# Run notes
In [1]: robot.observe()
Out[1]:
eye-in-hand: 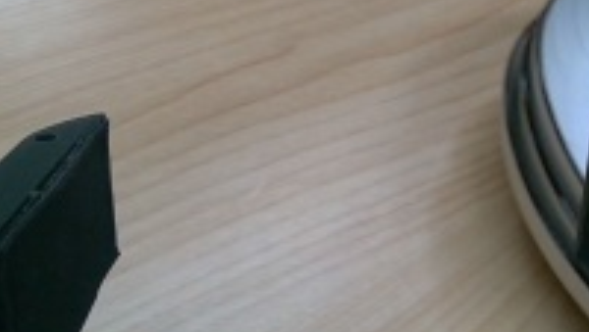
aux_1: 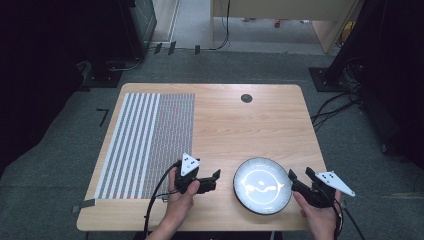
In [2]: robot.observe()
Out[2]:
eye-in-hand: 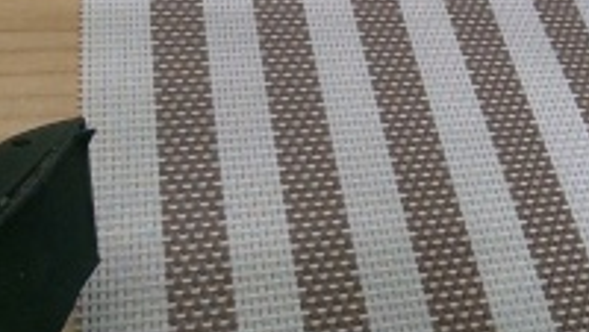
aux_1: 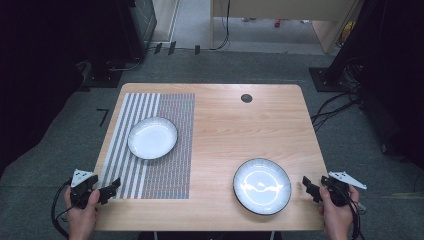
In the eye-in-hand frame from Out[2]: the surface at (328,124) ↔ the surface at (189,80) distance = 3.0 cm
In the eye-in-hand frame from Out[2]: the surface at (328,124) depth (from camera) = 13.1 cm
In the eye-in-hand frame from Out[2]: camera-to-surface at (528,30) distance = 14.9 cm
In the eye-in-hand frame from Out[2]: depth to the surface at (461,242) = 12.3 cm
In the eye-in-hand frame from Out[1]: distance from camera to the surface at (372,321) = 18.2 cm
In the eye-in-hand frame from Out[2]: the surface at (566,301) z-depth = 12.0 cm
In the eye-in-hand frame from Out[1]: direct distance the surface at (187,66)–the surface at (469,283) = 11.7 cm
